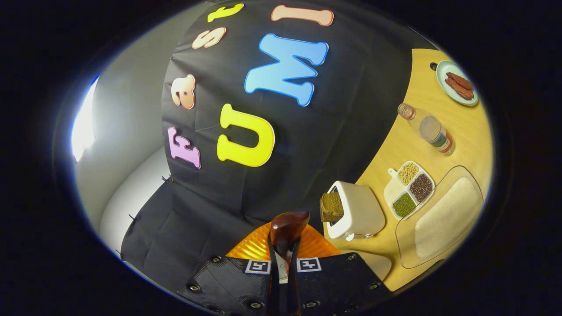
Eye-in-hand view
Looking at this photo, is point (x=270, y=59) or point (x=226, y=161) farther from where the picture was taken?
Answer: point (x=226, y=161)
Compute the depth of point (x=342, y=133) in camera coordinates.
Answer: 54.0cm
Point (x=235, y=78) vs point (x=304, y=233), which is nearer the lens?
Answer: point (x=304, y=233)
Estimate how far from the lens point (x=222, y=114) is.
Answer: 59.1cm
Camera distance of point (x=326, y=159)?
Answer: 61.7cm
